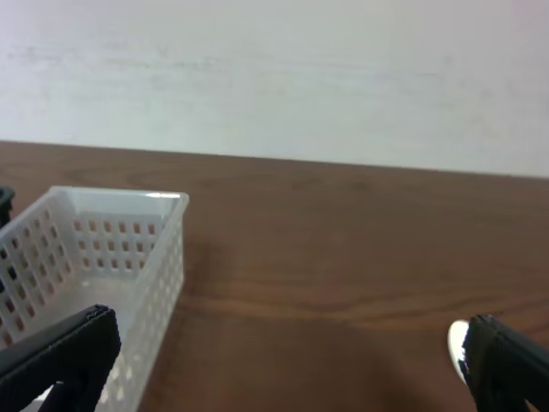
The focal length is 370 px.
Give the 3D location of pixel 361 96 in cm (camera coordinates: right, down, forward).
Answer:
(13.5, -16.8, 56.3)

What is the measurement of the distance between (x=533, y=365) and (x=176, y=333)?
0.285m

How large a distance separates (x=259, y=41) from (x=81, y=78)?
280 millimetres

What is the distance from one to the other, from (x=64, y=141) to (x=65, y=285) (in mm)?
385

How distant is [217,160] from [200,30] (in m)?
0.196

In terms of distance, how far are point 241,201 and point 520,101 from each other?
1.471 feet

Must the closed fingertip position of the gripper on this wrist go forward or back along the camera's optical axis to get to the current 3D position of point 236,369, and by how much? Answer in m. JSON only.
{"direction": "forward", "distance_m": 0.188}

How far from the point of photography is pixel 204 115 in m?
0.597

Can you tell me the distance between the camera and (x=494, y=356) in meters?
0.080

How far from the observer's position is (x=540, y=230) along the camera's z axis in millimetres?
466

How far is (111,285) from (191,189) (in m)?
0.203

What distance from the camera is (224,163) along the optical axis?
606 mm

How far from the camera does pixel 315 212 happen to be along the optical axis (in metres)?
0.487

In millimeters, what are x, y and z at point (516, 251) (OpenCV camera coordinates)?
(285, 53, 424)

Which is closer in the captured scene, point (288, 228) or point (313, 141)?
point (288, 228)

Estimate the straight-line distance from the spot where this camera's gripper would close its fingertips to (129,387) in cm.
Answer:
18.7

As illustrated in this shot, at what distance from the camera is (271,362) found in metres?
0.289

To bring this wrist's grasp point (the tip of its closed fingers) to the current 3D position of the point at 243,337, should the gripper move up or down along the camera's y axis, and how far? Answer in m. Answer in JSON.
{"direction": "down", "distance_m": 0.074}

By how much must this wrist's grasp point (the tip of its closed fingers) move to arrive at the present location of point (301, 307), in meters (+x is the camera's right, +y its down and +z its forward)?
(0.022, 0.058, 0.245)

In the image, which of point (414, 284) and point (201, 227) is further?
point (201, 227)

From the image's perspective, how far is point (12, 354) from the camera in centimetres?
6.6

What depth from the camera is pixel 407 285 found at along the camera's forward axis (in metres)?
0.368

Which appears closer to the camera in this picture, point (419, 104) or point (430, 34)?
point (430, 34)

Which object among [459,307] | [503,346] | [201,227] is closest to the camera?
[503,346]

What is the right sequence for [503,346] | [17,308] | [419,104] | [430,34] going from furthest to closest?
[419,104] → [430,34] → [17,308] → [503,346]

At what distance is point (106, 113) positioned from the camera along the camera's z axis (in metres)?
0.607

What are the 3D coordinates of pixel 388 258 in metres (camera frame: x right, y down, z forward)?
(0.126, 0.057, 0.406)
